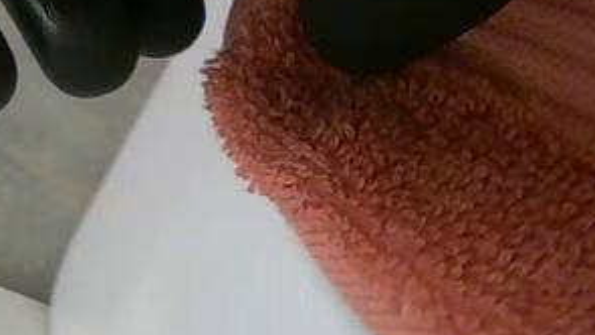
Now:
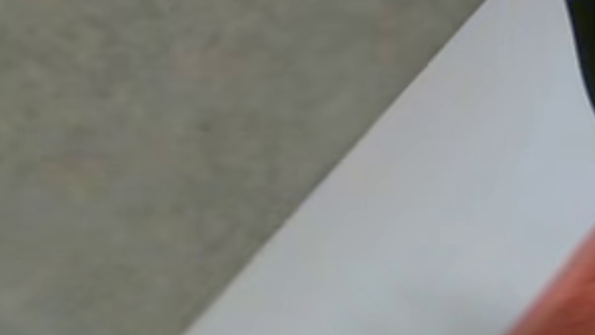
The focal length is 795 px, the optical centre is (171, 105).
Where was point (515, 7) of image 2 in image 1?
out of view
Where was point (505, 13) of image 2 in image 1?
out of view
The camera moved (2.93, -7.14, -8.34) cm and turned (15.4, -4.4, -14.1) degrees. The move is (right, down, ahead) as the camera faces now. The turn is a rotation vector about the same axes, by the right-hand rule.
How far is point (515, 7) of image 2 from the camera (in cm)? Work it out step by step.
In image 1: out of view, so can't triangulate
Depth by eye: about 56.9 cm
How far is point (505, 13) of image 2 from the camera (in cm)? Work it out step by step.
In image 1: out of view, so can't triangulate
Depth by eye: about 57.8 cm
